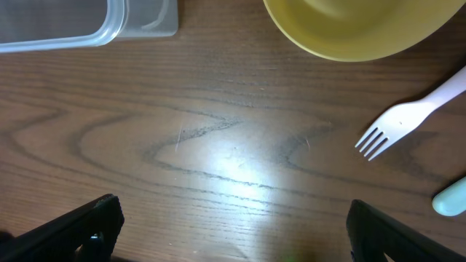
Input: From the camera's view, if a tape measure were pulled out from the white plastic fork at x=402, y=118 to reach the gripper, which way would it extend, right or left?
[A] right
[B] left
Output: B
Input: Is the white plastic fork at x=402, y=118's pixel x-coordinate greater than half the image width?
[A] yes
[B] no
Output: A
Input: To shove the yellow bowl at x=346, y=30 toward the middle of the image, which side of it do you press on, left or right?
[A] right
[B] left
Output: A
